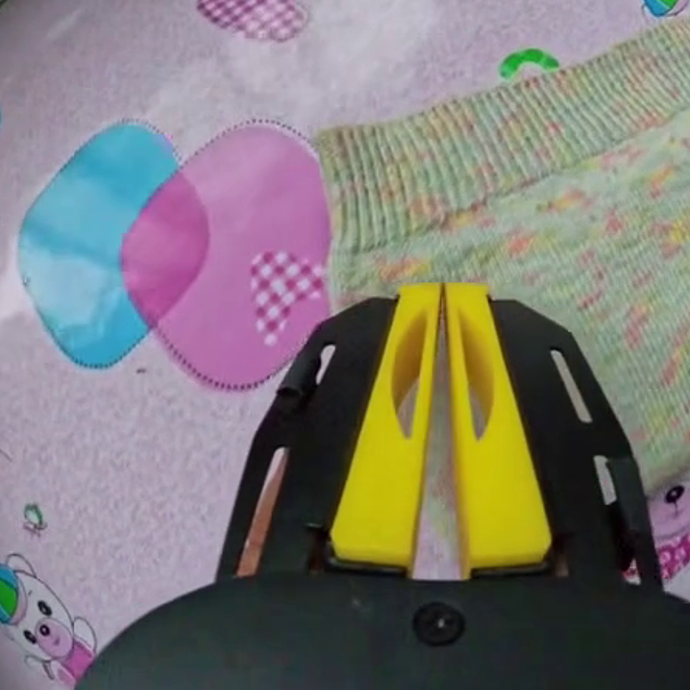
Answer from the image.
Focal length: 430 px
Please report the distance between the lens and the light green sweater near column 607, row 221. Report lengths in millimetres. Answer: That's 196 mm.
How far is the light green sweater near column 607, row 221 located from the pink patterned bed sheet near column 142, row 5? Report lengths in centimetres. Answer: Approximately 32.3 cm.
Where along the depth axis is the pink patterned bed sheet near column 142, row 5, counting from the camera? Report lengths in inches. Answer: Roughly 8.6 in from the viewpoint.
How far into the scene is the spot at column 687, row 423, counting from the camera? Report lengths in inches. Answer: That's 7.0 in.
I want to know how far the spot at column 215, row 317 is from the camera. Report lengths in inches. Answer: Maybe 8.6 in.
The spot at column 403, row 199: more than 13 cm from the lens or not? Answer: yes
